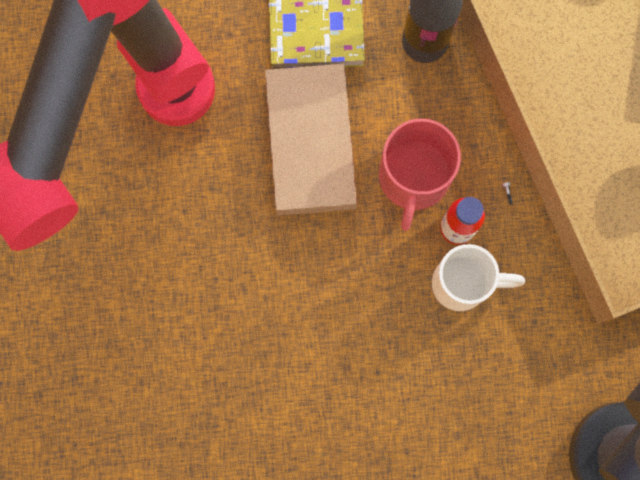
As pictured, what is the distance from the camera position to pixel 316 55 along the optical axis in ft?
4.530

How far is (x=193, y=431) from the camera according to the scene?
4.359ft

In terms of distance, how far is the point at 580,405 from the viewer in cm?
133.4

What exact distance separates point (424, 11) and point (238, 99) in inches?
10.85

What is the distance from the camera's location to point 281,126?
53.34 inches

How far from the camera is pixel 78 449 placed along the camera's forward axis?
4.347 feet

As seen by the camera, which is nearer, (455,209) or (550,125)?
(455,209)

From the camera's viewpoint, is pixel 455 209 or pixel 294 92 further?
pixel 294 92

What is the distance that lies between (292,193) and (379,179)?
0.375ft

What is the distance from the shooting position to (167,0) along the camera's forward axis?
1417mm

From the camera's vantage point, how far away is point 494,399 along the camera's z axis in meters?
1.335

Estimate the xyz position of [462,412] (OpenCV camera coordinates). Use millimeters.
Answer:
(172, 209, 1332)

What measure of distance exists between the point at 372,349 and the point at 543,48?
442 mm

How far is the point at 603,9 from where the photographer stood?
141.3 cm

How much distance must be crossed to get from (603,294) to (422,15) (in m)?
0.385

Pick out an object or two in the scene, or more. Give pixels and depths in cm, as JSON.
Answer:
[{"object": "bottle", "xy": [462, 220], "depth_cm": 125.2}]

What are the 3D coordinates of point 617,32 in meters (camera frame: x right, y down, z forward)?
(0.380, -0.265, 1.408)
